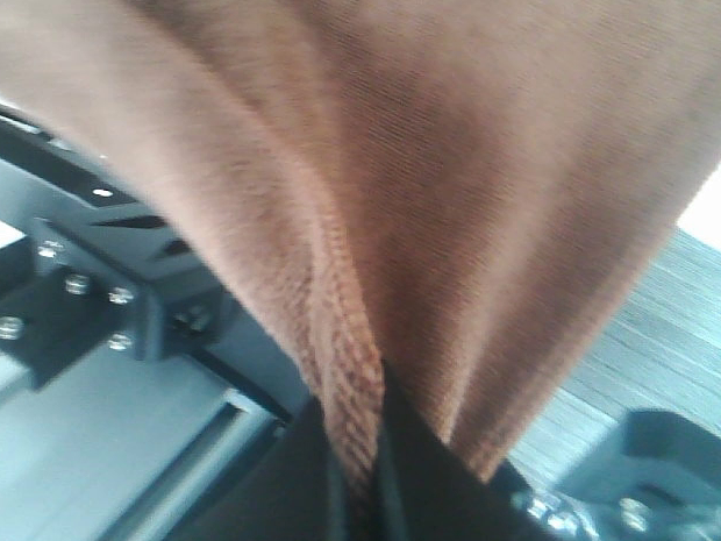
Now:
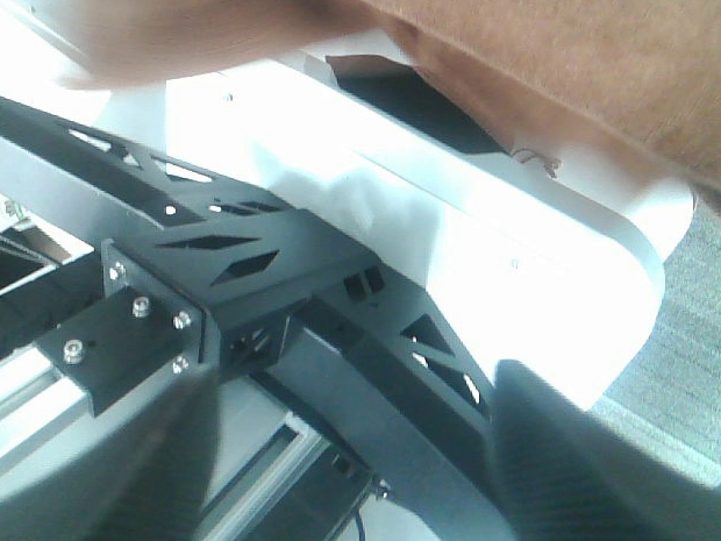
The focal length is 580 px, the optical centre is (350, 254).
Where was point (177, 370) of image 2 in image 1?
[119, 347]
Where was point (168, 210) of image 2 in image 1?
[99, 192]
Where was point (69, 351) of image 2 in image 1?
[6, 329]
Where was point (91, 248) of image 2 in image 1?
[19, 233]
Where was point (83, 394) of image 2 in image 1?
[23, 371]
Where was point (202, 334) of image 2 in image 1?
[143, 309]
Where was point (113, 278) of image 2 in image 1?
[46, 257]
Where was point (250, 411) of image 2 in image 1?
[192, 388]
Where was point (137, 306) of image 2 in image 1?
[74, 283]
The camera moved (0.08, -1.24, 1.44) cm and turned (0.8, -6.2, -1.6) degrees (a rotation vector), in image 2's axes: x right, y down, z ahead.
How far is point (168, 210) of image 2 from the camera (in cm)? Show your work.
Same point in image 1: (99, 192)
Lens distortion: small
Corrected for the turn = (99, 192) rotated by (-0.8, 6.2, 1.6) degrees = (172, 197)
Parallax in y = 197 - 210 = -13 px
Pixels from centre = 197 - 254 = -57 px
Depth = (focal length * move down - pixels from centre * move ahead) / parallax = (580 * (-1.24) - (-57) * 1.44) / (-13) = (-719.2 - (-82.08)) / (-13) = -637.12 / (-13) = 49.0 cm
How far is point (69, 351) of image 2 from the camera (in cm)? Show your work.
Same point in image 1: (6, 329)
Lens distortion: small
Corrected for the turn = (6, 329) rotated by (-0.8, 6.2, 1.6) degrees = (84, 325)
Parallax in y = 325 - 351 = -26 px
Pixels from centre = 325 - 254 = 71 px
Depth = (focal length * move down - pixels from centre * move ahead) / parallax = (580 * (-1.24) - 71 * 1.44) / (-26) = (-719.2 - 102.24) / (-26) = -821.44 / (-26) = 31.6 cm
